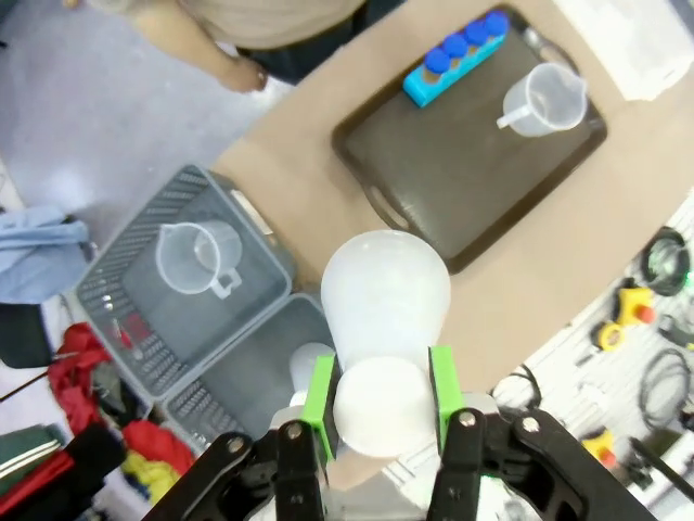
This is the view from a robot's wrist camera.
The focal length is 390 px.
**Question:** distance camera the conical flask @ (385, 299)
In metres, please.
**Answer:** 0.181 m.

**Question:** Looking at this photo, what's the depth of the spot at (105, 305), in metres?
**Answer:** 0.566 m.

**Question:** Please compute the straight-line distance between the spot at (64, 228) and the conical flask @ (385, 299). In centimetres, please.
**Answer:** 159.4 cm.

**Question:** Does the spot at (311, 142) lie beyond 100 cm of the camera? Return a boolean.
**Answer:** False

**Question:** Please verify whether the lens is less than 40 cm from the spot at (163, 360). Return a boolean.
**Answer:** False

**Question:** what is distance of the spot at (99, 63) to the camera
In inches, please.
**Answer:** 55.6 in.

